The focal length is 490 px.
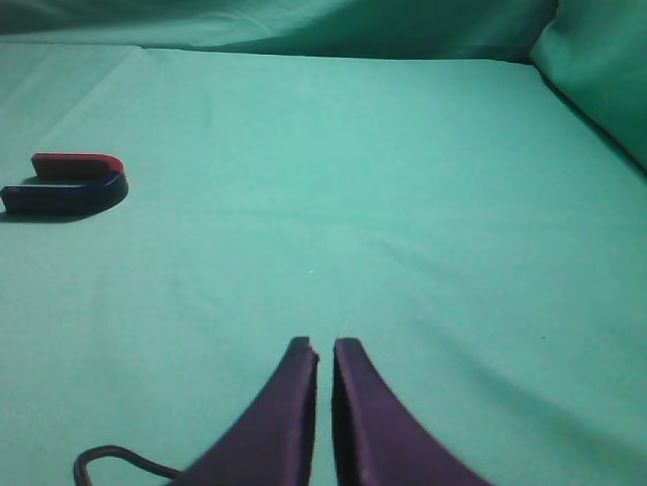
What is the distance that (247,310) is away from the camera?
1.013 ft

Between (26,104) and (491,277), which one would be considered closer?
(491,277)

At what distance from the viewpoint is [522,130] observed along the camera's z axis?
0.519 metres

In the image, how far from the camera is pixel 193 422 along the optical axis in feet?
0.302

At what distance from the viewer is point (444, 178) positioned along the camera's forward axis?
441mm

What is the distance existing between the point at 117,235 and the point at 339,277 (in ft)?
0.541

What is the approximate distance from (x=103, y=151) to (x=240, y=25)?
318 mm

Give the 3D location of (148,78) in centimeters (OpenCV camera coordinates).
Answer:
(-21.5, -17.7, 60.4)

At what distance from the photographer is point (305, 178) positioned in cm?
43.5

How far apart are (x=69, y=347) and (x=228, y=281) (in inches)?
3.86

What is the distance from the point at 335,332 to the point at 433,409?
0.630ft

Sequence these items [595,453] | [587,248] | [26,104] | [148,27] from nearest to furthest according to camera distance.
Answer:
[595,453], [587,248], [26,104], [148,27]

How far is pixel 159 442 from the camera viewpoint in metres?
0.075

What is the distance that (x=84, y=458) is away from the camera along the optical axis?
0.228ft

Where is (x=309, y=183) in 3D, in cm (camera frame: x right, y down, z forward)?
(-1.4, -3.5, 42.8)

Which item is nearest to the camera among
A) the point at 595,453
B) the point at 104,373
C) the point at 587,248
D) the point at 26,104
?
the point at 595,453

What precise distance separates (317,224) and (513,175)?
19.2 cm

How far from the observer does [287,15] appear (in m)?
0.674

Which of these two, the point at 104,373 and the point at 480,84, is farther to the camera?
the point at 480,84

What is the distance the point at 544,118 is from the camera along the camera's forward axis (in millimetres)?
542

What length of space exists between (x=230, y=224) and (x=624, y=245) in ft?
0.973

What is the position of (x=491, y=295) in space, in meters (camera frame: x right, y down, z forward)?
(0.110, 0.046, 0.329)

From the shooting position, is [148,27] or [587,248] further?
[148,27]
